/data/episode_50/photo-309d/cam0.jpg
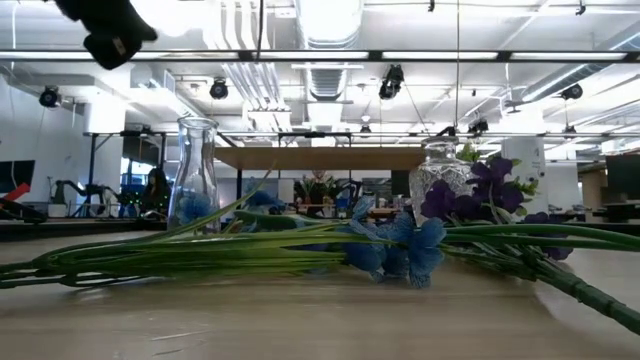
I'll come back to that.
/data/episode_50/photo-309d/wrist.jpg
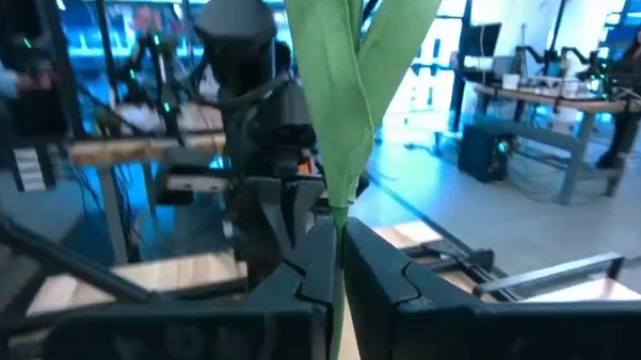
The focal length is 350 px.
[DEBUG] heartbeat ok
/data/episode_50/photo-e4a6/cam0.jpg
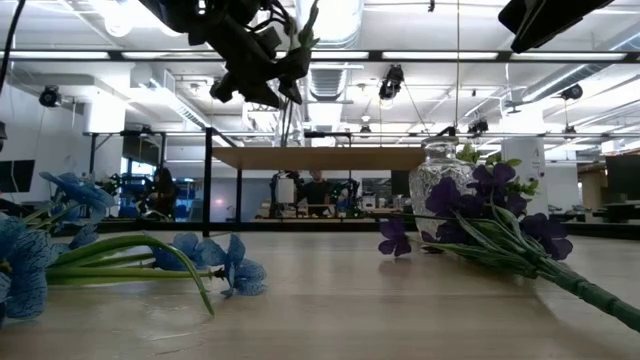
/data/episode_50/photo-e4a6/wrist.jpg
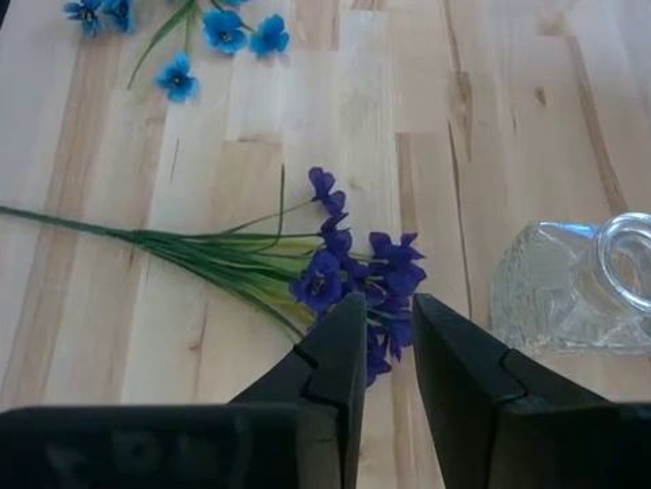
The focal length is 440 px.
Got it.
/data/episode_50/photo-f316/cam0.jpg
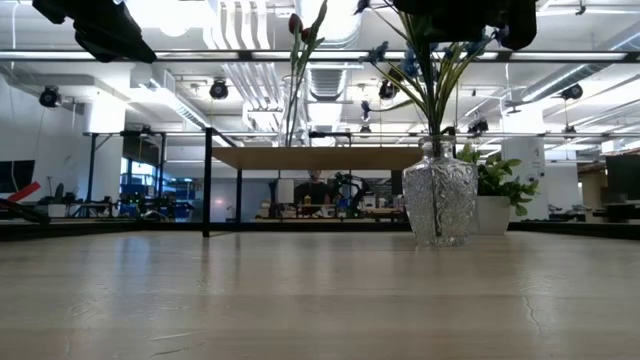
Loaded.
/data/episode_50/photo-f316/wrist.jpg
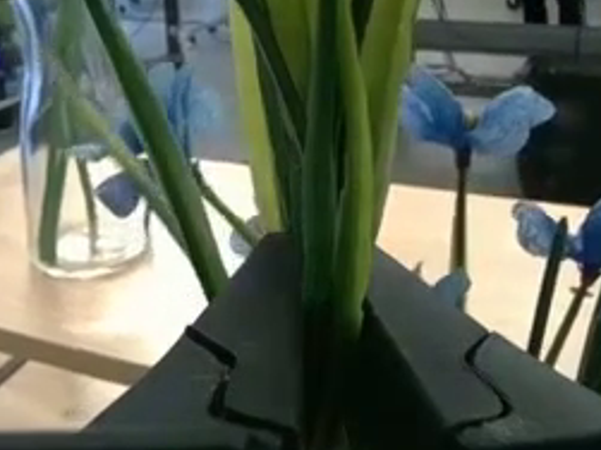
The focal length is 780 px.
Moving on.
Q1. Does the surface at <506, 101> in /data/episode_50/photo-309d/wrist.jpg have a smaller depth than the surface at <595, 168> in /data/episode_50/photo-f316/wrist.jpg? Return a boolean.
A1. False

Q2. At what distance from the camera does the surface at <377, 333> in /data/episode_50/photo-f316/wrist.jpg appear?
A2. 0.3ft

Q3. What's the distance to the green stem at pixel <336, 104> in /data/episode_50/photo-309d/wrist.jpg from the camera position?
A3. 0.3ft

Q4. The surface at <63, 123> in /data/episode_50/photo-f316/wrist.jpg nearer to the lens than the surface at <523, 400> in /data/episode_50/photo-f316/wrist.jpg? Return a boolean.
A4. False

